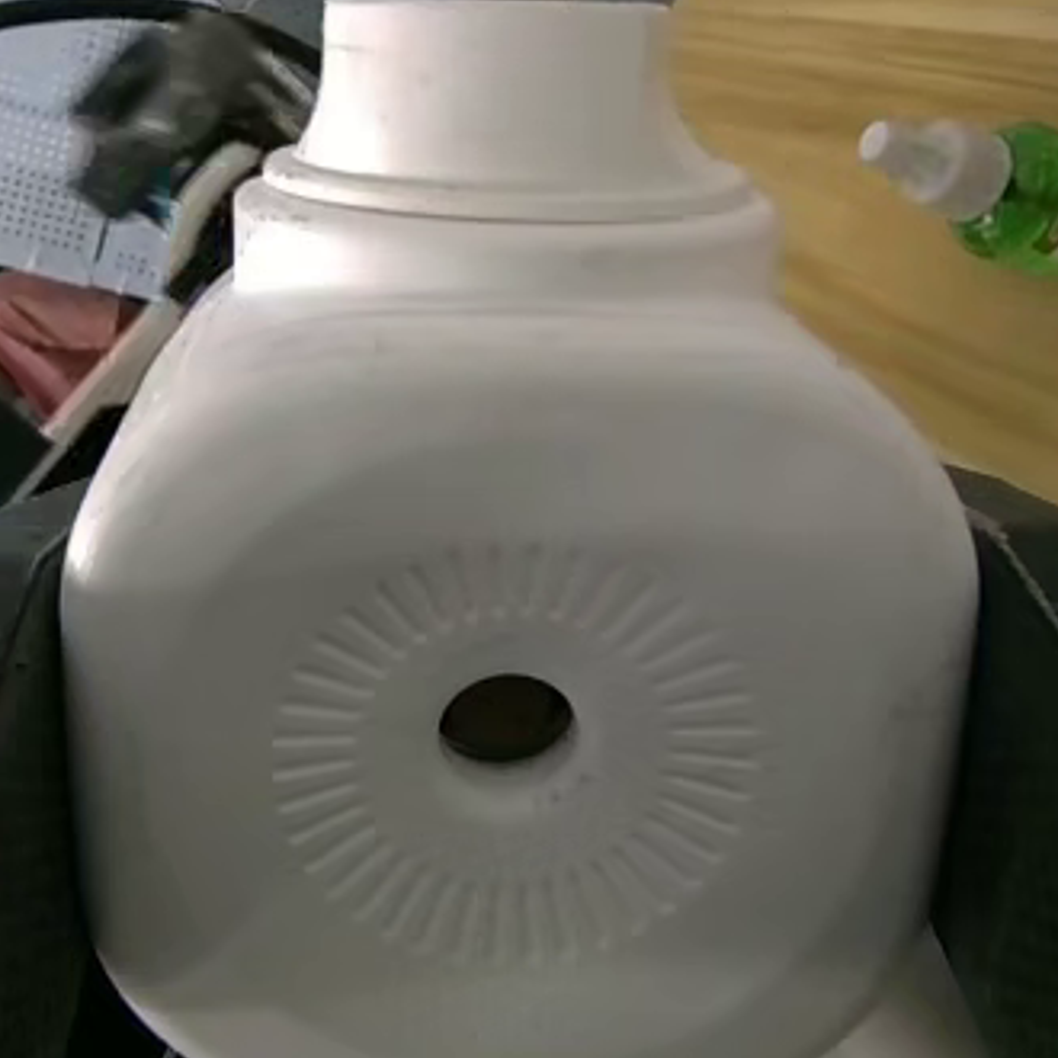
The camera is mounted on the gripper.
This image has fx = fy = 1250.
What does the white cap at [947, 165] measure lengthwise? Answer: Somewhere around 1.5 inches.
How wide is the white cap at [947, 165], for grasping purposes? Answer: 1.0 inches, roughly.
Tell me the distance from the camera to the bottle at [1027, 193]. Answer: The camera is 14.3 inches from the bottle at [1027, 193].
